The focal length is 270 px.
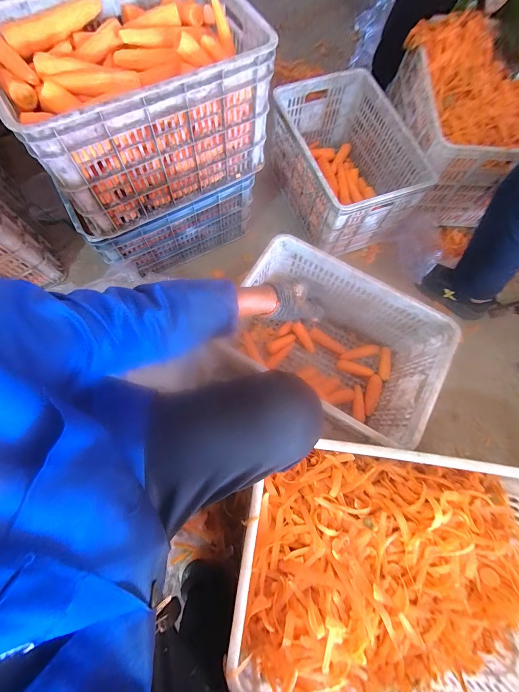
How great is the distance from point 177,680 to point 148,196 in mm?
984

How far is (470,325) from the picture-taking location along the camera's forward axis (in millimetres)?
1029

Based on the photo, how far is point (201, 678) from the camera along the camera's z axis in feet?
1.552

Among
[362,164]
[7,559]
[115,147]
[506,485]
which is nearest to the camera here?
[7,559]

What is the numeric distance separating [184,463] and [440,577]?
0.593 m

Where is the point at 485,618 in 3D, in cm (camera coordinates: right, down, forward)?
(46.7, 56.4, 56.4)

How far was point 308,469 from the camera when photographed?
65.0 cm

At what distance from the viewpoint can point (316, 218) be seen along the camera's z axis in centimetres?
93.3

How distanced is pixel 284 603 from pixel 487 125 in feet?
4.478

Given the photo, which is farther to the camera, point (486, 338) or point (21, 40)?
point (486, 338)

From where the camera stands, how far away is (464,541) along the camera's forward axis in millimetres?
555

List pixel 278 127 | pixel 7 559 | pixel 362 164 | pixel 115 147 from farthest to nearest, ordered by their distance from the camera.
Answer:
1. pixel 362 164
2. pixel 278 127
3. pixel 115 147
4. pixel 7 559

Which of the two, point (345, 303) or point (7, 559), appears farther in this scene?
point (345, 303)

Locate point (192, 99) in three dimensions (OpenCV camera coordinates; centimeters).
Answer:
(-13.3, -49.1, 54.3)

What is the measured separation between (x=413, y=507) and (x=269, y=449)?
0.423 meters

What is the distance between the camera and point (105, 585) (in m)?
0.209

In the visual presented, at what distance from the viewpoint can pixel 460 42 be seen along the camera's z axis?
0.913 m

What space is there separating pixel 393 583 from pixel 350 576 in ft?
0.302

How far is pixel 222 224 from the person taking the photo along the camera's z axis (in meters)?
0.930

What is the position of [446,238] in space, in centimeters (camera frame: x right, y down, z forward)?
(75.5, -43.6, 110.2)

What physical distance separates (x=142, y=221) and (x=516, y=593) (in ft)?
3.927

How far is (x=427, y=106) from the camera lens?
921 mm

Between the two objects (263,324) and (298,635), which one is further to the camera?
(263,324)
